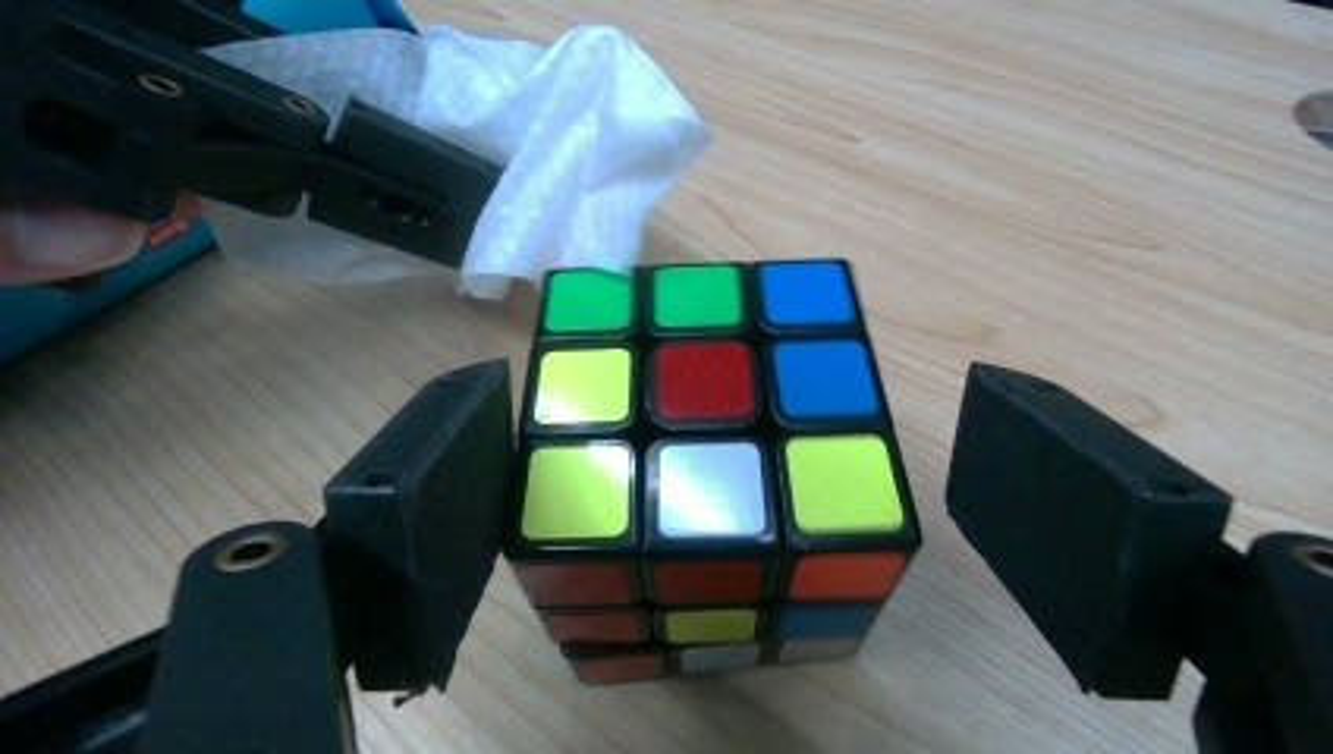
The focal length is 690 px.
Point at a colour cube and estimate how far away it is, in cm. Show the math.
Position in the image: (715, 532)
Edge pixels: (519, 480), (902, 459)
Size in pixels = √((902 − 519)² + (480 − 459)²) = 384 px
Real size ≈ 4.6 cm
Depth = focal length × real size / size in pixels = 690 × 4.6 / 384 = 8.3 cm
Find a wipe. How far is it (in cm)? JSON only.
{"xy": [570, 111], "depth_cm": 12.8}
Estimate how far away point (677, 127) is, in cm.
12.4
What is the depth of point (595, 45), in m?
0.128
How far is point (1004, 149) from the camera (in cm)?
23.2
